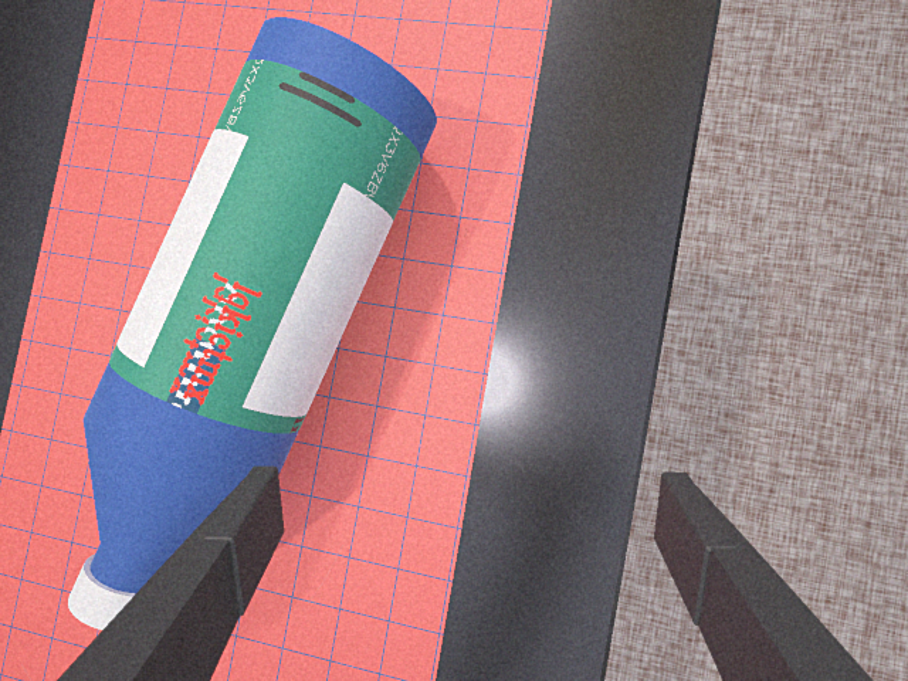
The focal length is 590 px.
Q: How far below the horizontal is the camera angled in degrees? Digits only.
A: 80
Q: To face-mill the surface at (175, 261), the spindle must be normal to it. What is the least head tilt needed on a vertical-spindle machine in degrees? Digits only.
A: 21
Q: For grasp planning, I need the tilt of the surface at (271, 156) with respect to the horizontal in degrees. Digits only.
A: 8
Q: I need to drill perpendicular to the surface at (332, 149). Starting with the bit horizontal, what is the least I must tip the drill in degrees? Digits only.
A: 56
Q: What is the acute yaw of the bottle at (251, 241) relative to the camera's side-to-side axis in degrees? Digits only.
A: 66
